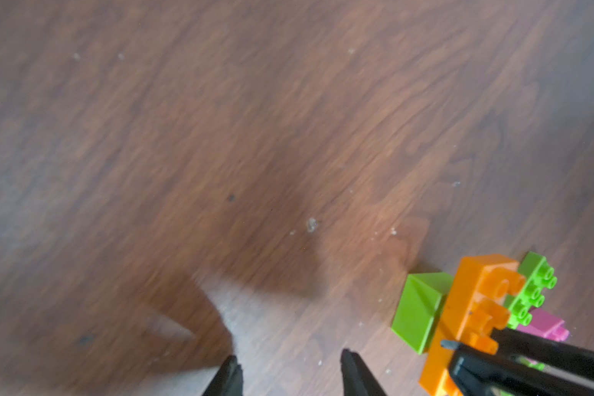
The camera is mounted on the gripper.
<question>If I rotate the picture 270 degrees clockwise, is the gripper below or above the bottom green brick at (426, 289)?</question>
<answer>Below.</answer>
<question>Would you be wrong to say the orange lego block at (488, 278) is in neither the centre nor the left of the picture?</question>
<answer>No.</answer>
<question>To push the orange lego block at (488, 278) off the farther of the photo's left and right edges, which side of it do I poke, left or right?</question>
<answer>Right.</answer>
